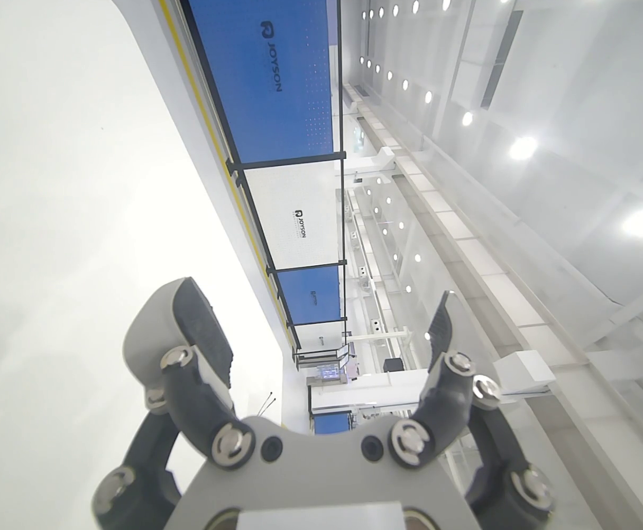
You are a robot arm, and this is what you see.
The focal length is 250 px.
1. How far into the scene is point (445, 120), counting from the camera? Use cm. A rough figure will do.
Roughly 442 cm.
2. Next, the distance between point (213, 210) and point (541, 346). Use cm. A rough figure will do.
I get 403 cm.
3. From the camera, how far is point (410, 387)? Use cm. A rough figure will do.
Close to 408 cm.
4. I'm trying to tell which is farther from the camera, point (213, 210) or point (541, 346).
Looks like point (541, 346).
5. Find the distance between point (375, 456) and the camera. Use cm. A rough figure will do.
6 cm, roughly.
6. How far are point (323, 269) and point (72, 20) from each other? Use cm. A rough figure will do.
approx 264 cm
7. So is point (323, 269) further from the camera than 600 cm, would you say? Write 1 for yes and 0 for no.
0
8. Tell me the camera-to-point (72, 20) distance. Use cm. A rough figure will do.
Depth: 21 cm.
